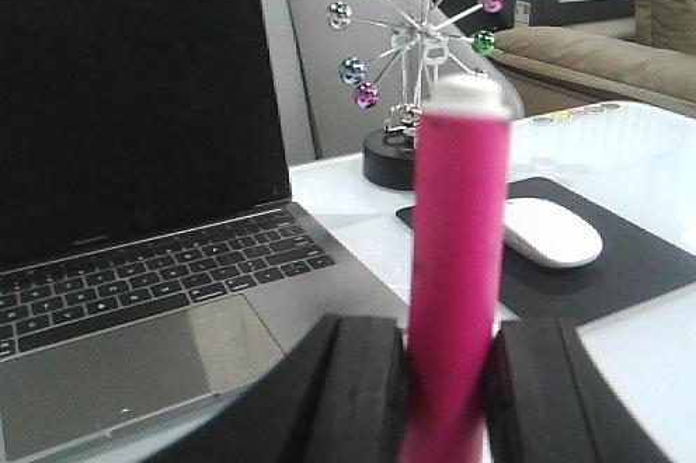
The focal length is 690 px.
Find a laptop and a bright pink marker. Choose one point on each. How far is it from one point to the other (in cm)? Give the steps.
Laptop: pixel (166, 272), depth ≈ 47.2 cm
Bright pink marker: pixel (463, 133), depth ≈ 9.8 cm
Gap across the image ≈ 20.3 cm
Depth gap = 47.2 − 9.8 = 37.4 cm
Distance = √(gap across the image² + depth gap²) = √(20.3² + 37.4²) = 42.6 cm
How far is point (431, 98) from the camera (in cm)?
10.1
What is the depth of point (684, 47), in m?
1.639
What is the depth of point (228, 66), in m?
0.530
